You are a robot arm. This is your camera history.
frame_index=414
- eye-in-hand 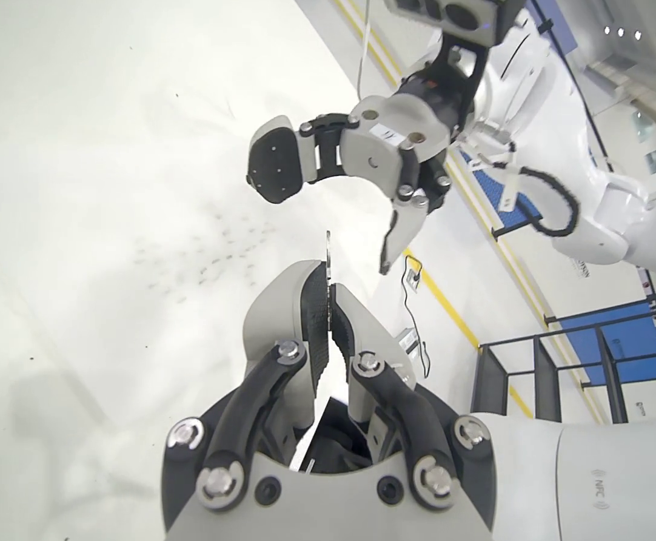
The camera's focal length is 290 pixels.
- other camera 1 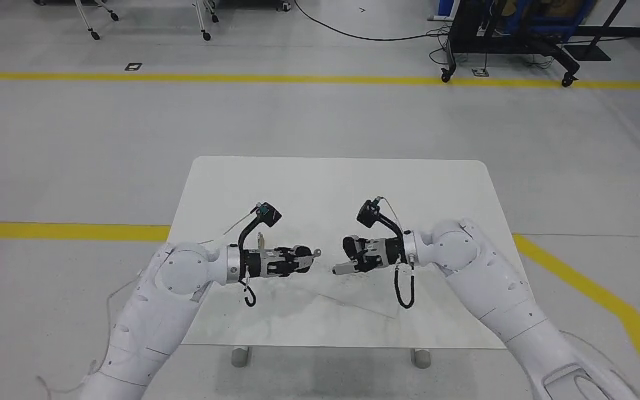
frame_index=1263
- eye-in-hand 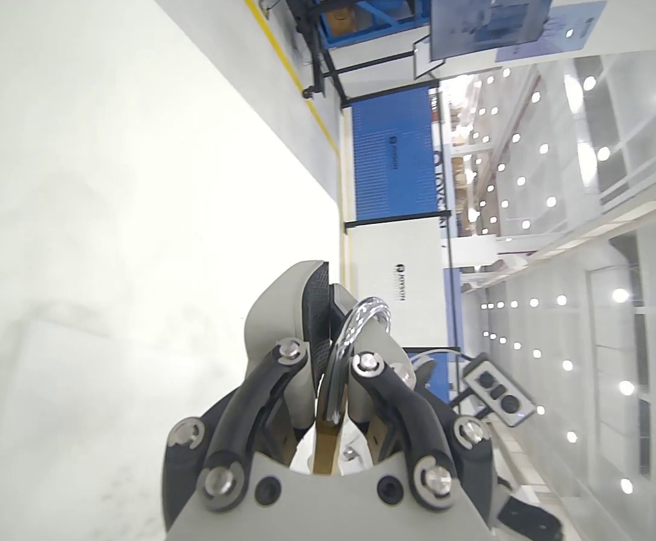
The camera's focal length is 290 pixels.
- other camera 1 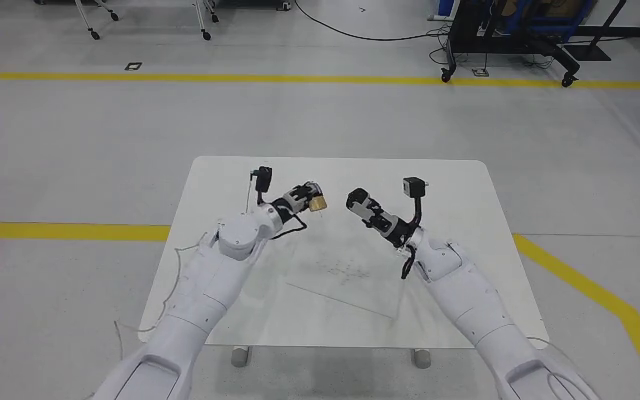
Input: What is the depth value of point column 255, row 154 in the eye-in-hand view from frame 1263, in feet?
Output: 1.2 feet.
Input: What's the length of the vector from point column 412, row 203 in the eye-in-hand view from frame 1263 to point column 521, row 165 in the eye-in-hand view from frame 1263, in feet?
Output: 14.9 feet.
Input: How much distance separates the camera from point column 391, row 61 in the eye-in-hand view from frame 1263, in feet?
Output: 10.0 feet.
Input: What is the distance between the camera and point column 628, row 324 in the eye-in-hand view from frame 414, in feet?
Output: 9.9 feet.
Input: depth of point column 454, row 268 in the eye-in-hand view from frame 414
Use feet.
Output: 7.7 feet.
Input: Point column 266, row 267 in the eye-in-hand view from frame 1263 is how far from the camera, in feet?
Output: 1.3 feet.
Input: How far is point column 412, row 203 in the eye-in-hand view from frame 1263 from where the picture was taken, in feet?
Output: 10.7 feet.
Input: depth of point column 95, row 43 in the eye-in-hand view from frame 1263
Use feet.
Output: 0.6 feet.
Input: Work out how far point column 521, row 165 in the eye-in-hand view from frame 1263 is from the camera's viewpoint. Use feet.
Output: 20.0 feet.
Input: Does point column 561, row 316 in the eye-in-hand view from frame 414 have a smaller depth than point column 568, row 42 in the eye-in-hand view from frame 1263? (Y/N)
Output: N.
